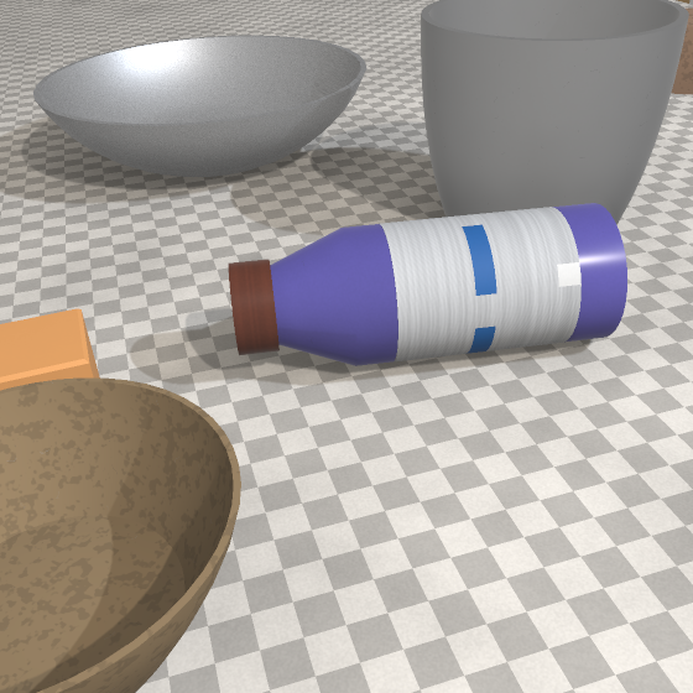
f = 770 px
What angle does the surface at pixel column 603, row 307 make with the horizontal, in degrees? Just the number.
90

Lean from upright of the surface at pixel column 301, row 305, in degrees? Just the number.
26

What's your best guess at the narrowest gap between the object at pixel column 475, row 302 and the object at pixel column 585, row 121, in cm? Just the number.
3

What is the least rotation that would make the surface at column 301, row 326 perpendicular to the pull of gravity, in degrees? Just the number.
87

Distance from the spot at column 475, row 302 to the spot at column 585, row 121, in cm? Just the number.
10

